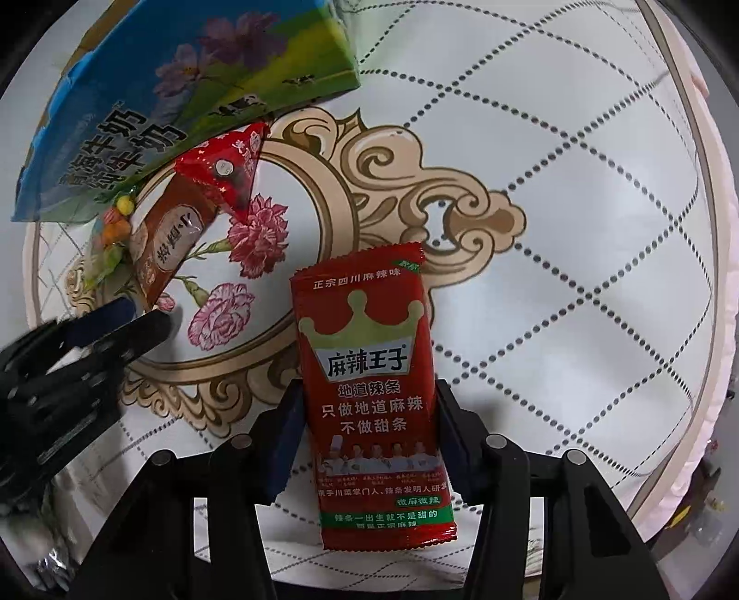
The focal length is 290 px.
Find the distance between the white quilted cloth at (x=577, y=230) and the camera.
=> Roughly 94 mm from the viewpoint.
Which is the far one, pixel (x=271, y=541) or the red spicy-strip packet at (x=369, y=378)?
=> Pixel (x=271, y=541) is more distant.
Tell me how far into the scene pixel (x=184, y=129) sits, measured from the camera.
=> 123 mm from the camera.
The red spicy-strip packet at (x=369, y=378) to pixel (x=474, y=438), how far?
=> The distance is about 40 mm.
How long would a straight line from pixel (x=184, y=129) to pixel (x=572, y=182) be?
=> Around 211 mm.
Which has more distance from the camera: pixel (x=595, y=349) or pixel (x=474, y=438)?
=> My answer is pixel (x=595, y=349).
